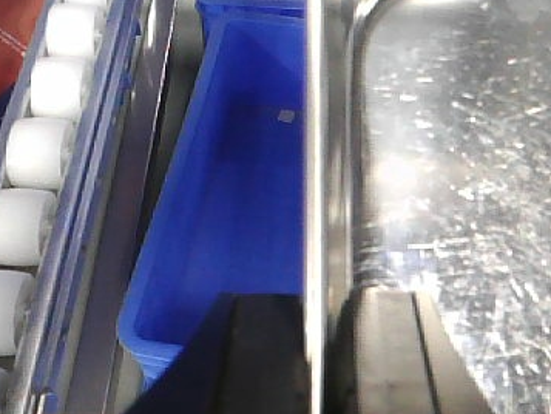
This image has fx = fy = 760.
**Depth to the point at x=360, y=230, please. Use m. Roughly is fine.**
It's roughly 0.15 meters from the lens.

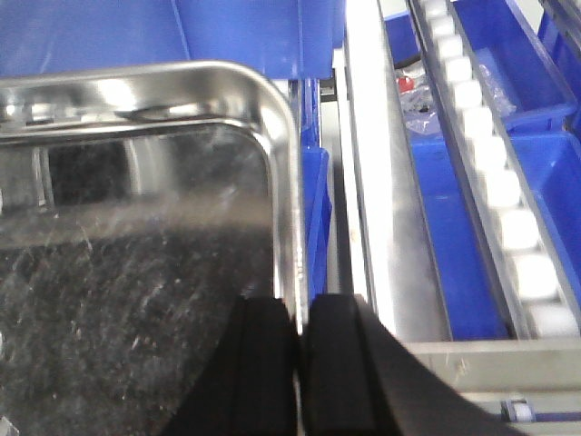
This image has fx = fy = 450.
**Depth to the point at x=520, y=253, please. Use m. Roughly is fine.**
It's roughly 0.28 meters from the lens.

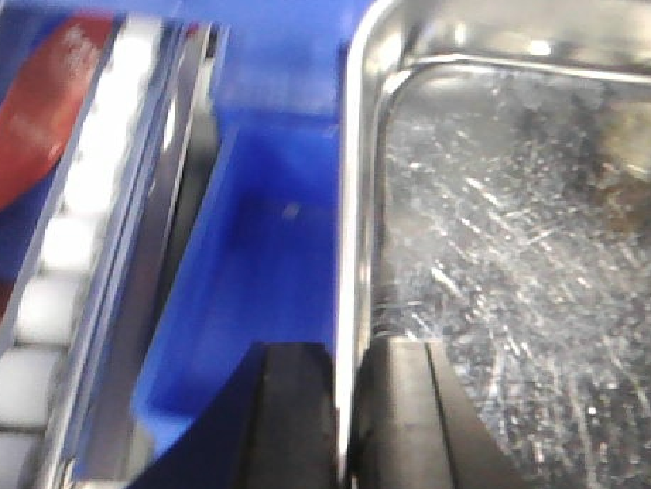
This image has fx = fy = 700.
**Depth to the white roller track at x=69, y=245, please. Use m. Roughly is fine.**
It's roughly 0.37 meters from the lens.

